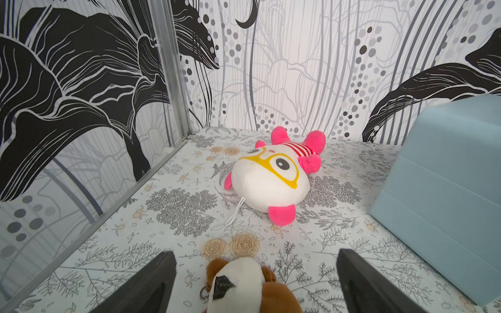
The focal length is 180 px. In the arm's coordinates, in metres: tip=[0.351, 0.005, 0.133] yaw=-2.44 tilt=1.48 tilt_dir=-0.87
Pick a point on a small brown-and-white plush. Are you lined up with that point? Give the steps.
Small brown-and-white plush: pixel (238, 284)
Spot straight below the gripper: below the picture
Gap right in the picture ≈ -0.010 m
Gap up in the picture ≈ 0.030 m
Picture right, in the arm's axes = (cos(yaw), sin(yaw)) = (cos(-2.44), sin(-2.44)) = (-0.764, -0.645)
Picture up, in the arm's axes = (-sin(yaw), cos(yaw)) = (0.645, -0.764)
Move = gap right * picture right + gap up * picture up = -0.010 * (-0.764, -0.645) + 0.030 * (0.645, -0.764) = (0.027, -0.016) m
Target = tip + move = (0.351, 0.005) + (0.027, -0.016) = (0.378, -0.011) m
Distance to move = sqrt(0.027^2 + (-0.016)^2) = 0.031 m
Lined up (within 0.02 m)? 0.031 >= 0.02, so no
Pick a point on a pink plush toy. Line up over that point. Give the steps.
Pink plush toy: pixel (271, 176)
Spot straight below the gripper: below the picture
Gap right in the picture ≈ 0.028 m
Gap up in the picture ≈ 0.143 m
Picture right, in the arm's axes = (cos(yaw), sin(yaw)) = (cos(-2.44), sin(-2.44)) = (-0.764, -0.645)
Picture up, in the arm's axes = (-sin(yaw), cos(yaw)) = (0.645, -0.764)
Move = gap right * picture right + gap up * picture up = 0.028 * (-0.764, -0.645) + 0.143 * (0.645, -0.764) = (0.071, -0.127) m
Target = tip + move = (0.351, 0.005) + (0.071, -0.127) = (0.422, -0.122) m
Distance to move = sqrt(0.071^2 + (-0.127)^2) = 0.145 m
Lined up before the move (within 0.02 m)? 0.145 >= 0.02, so no
